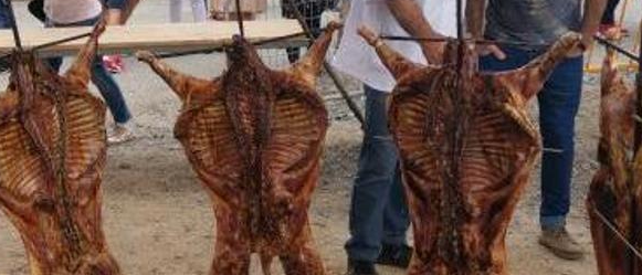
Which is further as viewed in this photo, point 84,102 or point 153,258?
point 153,258

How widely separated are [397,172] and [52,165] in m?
1.97

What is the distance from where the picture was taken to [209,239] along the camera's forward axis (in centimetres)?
560

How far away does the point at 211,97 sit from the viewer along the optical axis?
3.83m

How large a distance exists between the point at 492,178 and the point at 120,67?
605 cm

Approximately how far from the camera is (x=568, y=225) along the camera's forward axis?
580cm

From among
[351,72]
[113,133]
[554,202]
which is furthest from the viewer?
[113,133]

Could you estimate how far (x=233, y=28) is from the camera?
6.66 meters

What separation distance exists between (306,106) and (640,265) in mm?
1358

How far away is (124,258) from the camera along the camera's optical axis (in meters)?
5.34

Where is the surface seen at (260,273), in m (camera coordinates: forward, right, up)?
(5.11, -0.33, -0.73)

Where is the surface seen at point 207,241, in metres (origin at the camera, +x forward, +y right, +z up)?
(5.57, -0.67, -0.61)

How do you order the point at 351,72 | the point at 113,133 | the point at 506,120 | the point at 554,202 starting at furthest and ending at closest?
the point at 113,133 → the point at 554,202 → the point at 351,72 → the point at 506,120

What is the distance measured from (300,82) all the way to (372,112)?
2.62 feet

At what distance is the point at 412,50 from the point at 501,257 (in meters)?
1.15

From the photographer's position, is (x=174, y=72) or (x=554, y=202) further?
(x=554, y=202)

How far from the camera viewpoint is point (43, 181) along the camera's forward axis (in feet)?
12.2

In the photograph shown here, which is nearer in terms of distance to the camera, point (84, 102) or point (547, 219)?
point (84, 102)

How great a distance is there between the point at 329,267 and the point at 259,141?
156 centimetres

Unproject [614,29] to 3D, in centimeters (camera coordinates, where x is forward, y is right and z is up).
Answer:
(967, 284, 106)

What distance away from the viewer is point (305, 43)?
598cm

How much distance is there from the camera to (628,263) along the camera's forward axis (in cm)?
330

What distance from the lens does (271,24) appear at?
6.82m
